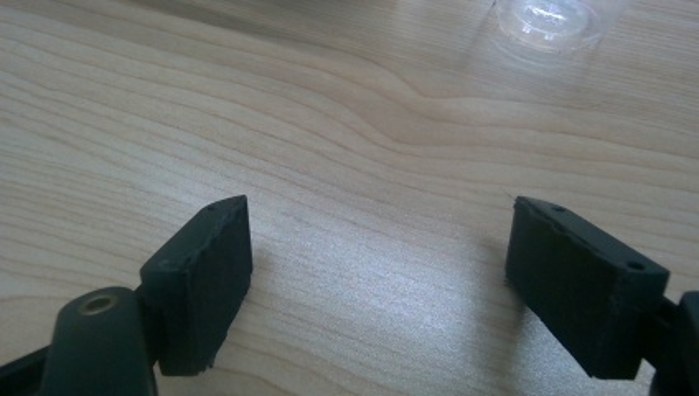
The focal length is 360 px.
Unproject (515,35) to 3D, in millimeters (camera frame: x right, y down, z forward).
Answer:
(72, -70, 155)

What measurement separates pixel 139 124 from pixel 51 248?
0.165 feet

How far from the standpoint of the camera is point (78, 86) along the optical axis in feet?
0.465

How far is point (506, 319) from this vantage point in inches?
3.85

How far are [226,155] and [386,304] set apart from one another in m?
0.074

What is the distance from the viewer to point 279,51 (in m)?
0.151

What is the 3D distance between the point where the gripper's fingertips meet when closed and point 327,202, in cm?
1.7

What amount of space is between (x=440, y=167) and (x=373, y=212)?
0.095 feet

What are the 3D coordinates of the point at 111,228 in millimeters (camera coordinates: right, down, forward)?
(-74, 10, 112)

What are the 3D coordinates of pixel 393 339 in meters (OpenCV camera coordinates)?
(0.012, 0.038, 0.096)

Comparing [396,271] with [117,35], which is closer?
[396,271]

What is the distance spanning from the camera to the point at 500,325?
3.82 inches

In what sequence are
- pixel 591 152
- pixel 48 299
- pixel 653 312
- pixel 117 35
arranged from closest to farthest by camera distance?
pixel 653 312
pixel 48 299
pixel 591 152
pixel 117 35

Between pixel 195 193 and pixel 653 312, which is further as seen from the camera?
pixel 195 193

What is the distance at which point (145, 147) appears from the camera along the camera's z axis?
4.98 inches

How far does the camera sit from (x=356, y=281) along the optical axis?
0.339 ft

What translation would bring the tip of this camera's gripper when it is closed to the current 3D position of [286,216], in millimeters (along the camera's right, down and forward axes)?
(-29, 0, 1)

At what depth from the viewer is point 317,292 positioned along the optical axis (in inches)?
4.00

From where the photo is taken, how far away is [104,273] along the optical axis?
10.5cm

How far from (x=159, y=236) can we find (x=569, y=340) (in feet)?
0.364

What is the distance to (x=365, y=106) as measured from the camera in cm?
13.6

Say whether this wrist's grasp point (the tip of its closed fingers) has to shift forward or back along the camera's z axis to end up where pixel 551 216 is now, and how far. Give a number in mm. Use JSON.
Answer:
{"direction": "back", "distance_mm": 35}

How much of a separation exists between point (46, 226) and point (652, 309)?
156mm

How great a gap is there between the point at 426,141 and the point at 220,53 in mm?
94

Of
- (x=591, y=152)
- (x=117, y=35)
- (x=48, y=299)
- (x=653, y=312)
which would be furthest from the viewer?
(x=117, y=35)

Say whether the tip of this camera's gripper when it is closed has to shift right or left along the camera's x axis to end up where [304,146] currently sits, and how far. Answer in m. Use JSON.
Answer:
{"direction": "left", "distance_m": 0.025}

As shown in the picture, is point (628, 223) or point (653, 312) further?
point (628, 223)
